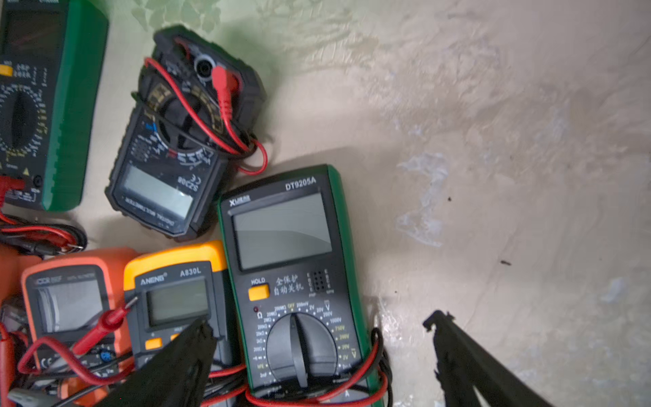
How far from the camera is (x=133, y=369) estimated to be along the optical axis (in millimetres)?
152

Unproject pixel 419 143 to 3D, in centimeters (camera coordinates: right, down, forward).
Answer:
(6.7, -3.7, 15.7)

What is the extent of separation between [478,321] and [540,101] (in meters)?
0.137

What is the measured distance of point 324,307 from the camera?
13.6 cm

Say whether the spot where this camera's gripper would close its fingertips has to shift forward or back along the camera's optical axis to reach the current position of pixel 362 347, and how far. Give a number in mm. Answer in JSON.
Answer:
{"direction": "forward", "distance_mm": 37}

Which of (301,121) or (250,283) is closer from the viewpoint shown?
(250,283)

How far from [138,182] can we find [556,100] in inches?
10.68

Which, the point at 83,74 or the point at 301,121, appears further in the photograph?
the point at 83,74

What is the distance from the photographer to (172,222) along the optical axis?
0.507ft

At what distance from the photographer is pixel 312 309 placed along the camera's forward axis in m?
0.137

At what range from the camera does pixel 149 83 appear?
140mm

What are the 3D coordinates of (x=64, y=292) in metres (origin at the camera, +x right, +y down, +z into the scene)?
(-0.179, 0.059, 0.158)

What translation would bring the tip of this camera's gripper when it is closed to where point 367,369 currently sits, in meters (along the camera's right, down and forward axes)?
(0.025, 0.037, 0.033)

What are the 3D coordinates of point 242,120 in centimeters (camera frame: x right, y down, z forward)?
(-5.0, -4.8, 14.5)

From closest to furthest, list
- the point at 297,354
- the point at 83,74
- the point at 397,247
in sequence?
the point at 297,354 → the point at 397,247 → the point at 83,74

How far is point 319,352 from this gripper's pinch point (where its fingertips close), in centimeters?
5.2

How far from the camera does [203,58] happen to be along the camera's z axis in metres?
0.136

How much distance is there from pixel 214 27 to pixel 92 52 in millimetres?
118

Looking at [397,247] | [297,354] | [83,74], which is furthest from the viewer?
[83,74]

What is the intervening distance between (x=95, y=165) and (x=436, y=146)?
296 millimetres

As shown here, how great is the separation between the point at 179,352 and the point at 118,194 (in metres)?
0.125

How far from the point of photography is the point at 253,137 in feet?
0.563

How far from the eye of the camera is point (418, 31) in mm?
158

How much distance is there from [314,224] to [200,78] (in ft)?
0.348

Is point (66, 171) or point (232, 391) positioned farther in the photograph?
point (66, 171)

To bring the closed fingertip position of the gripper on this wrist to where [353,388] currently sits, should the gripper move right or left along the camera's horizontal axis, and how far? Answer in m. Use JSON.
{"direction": "right", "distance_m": 0.018}

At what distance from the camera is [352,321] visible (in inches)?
5.23
